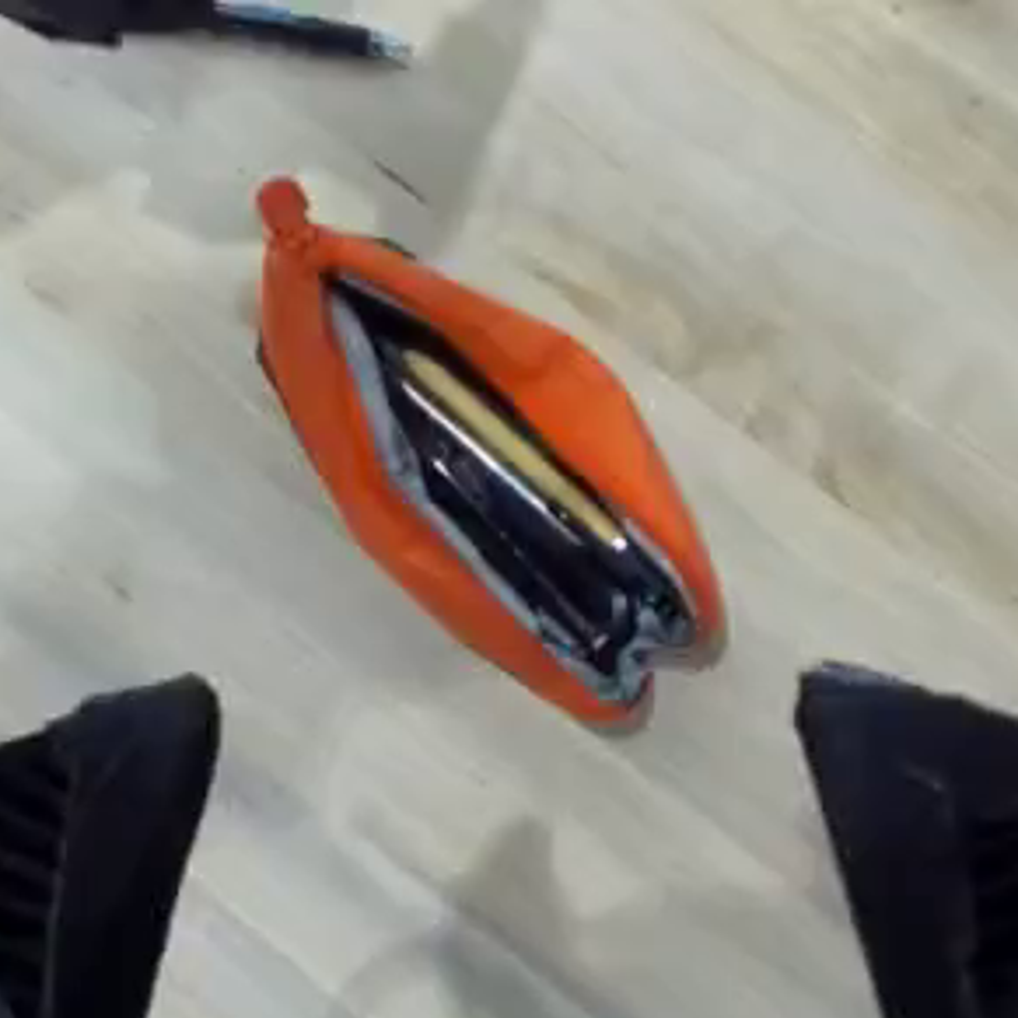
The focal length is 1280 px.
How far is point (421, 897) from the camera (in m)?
0.510
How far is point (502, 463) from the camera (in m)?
0.492
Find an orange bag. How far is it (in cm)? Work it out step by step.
Position in the image: (491, 467)
Endpoints: (271, 243), (679, 651)
Apparent span = sqrt((679 - 271)^2 + (651 - 243)^2) = 577 px
Actual span: about 21.4 cm
Distance = focal length * actual span / apparent span = 1280 * 21.4 / 577 = 47.5 cm
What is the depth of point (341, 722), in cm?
52.1
